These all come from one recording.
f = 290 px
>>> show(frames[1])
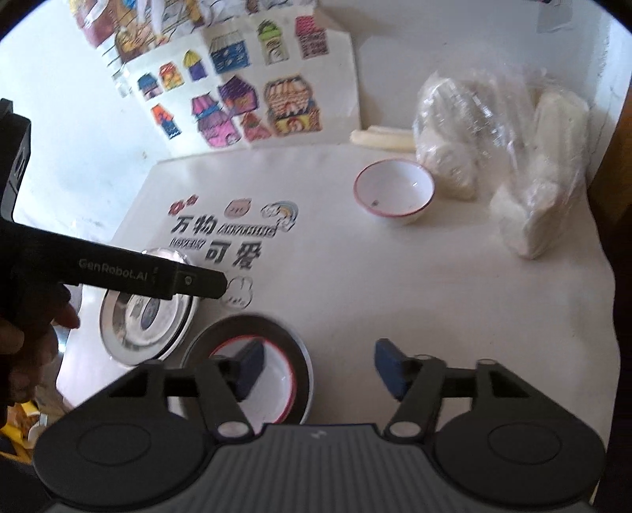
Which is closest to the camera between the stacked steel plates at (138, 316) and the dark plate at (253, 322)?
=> dark plate
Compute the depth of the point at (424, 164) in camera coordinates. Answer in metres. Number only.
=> 0.305
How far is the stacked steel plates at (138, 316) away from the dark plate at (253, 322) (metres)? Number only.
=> 0.203
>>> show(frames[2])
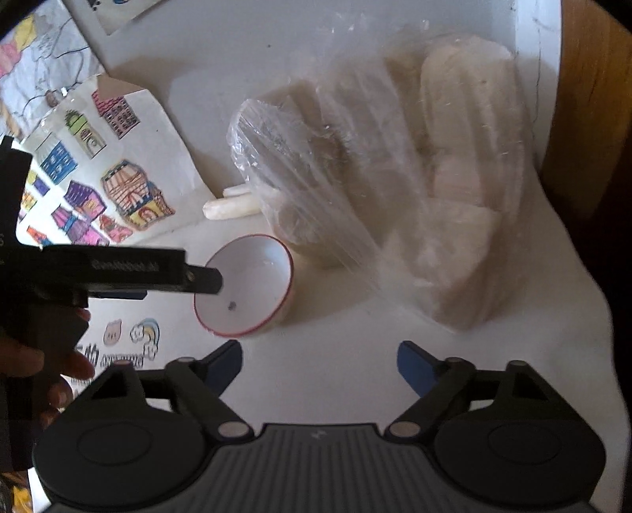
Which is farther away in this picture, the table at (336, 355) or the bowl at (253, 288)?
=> bowl
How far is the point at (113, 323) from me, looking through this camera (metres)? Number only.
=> 0.296
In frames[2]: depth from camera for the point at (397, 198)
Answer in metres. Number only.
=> 0.127
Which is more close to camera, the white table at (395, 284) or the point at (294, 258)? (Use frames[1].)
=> white table at (395, 284)
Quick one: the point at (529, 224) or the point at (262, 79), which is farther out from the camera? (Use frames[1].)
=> point at (262, 79)
